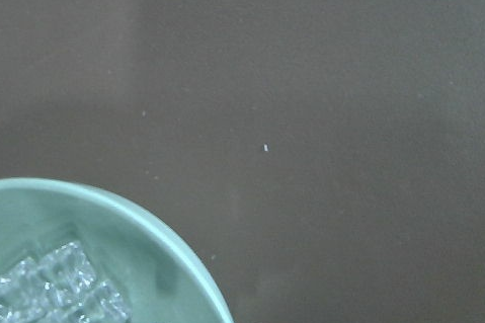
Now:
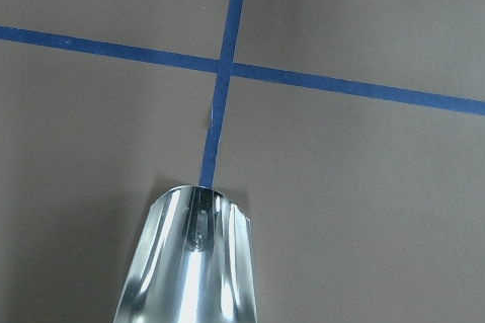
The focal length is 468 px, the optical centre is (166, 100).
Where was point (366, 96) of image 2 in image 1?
out of view
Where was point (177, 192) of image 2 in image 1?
out of view
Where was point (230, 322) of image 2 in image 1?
out of view
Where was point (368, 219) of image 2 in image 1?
out of view
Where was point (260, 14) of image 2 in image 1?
out of view
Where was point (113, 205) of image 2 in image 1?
out of view
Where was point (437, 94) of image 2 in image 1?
out of view
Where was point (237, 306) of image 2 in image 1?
out of view
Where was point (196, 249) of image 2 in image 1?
out of view
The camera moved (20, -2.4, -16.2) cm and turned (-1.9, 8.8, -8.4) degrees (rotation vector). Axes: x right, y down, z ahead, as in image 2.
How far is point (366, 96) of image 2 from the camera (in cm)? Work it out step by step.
Match in image 1: out of view, so can't triangulate
Depth by eye ≈ 34.3 cm
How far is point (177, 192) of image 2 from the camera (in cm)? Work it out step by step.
Match in image 1: out of view, so can't triangulate
Depth by eye ≈ 33.5 cm
